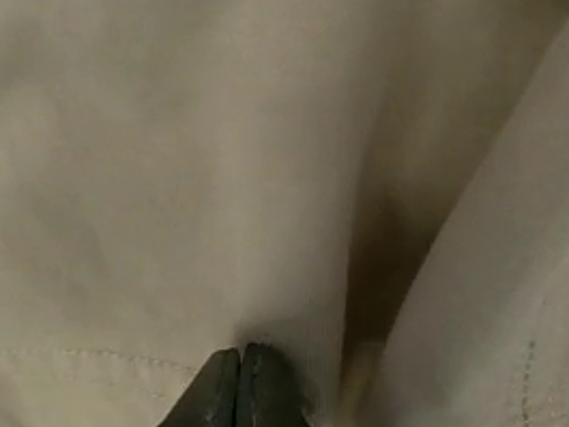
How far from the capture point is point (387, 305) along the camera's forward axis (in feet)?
0.52

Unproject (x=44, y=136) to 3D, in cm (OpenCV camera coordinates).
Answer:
(-4.3, -1.4, 15.2)

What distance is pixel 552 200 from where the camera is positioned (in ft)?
0.44

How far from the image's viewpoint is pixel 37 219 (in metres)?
0.16

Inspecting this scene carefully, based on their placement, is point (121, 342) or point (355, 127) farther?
point (121, 342)

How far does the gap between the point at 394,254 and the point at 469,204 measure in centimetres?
1.8

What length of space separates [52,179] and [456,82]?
0.07 meters

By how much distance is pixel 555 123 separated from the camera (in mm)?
130

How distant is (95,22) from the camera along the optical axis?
141 mm

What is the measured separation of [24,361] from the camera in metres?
0.17

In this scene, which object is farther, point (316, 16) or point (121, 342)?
point (121, 342)

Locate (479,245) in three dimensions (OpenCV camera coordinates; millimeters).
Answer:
(32, 5, 140)

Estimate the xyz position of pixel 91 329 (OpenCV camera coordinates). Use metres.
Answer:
(-0.039, 0.023, 0.170)

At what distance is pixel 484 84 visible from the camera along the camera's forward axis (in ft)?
0.45

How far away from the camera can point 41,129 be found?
0.15 m

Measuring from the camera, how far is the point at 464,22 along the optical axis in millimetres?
134

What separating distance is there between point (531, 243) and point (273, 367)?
0.05 meters

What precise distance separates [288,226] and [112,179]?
33 mm
